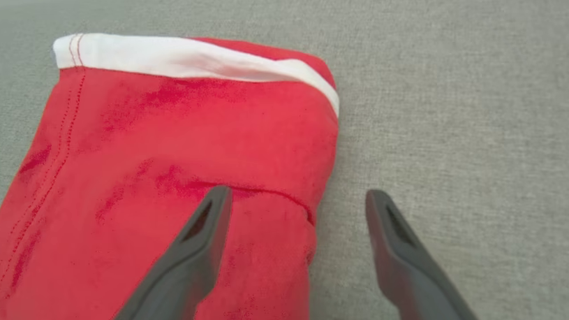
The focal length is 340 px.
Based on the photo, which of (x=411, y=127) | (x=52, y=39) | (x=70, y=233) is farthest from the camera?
(x=52, y=39)

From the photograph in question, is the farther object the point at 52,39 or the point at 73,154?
the point at 52,39

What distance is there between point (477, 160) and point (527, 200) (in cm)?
2.7

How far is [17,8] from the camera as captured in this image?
15.33 inches

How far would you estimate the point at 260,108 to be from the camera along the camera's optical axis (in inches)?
6.20

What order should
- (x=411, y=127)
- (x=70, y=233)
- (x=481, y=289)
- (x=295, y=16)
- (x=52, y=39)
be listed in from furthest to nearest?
(x=52, y=39), (x=295, y=16), (x=411, y=127), (x=70, y=233), (x=481, y=289)

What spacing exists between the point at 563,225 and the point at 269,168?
125 millimetres

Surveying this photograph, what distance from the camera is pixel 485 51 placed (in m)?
0.189

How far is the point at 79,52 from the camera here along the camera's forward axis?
0.593 ft

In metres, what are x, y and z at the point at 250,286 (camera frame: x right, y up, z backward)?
(-0.012, -0.044, -0.118)

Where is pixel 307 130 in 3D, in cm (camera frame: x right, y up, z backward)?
(1.0, 1.3, -14.9)

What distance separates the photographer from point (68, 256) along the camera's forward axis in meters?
0.149

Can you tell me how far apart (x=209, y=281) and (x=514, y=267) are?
12.1 cm

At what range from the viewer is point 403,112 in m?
0.180

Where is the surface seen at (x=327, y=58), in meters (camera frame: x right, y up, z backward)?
(0.027, 0.063, -0.216)

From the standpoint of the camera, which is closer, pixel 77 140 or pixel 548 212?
pixel 548 212

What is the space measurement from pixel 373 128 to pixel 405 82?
3.6cm

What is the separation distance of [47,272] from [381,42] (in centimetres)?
21.3

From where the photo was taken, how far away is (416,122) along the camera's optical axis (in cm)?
17.5

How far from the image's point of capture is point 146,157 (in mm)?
153

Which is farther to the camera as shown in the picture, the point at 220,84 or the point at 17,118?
the point at 17,118

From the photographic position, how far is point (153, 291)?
6.9 cm

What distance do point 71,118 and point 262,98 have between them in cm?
9.8
